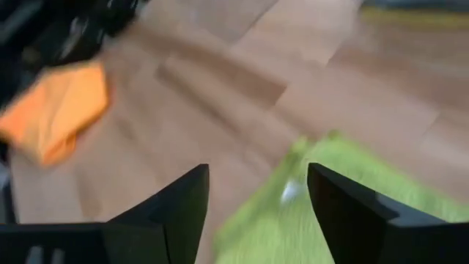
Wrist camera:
how far in front of the tool tip is the green cloth at x=354, y=166, along the approach
Around 9.1 centimetres to go.
State whether the green cloth at x=354, y=166 appears left or right of the gripper.
Right, no doubt.
